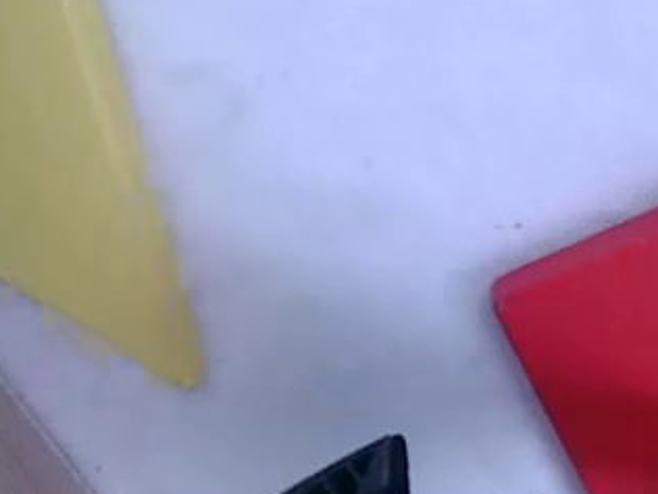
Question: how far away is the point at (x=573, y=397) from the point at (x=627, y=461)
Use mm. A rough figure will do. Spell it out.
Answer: fourteen millimetres

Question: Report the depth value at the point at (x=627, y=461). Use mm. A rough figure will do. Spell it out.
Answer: one hundred thirty-four millimetres

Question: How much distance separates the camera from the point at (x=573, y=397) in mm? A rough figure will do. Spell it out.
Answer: one hundred thirty millimetres

